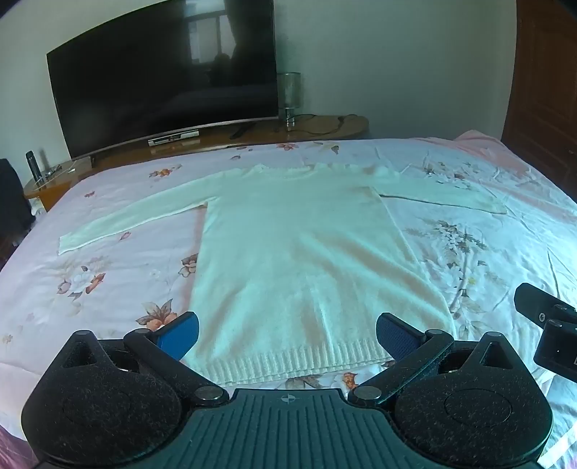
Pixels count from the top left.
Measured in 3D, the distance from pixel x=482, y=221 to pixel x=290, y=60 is 129.6cm.
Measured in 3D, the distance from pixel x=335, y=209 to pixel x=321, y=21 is 129.7cm.
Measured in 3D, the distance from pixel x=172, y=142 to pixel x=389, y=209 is 115.9cm.
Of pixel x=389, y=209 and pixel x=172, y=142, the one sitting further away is pixel x=172, y=142.
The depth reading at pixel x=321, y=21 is 115.4cm.
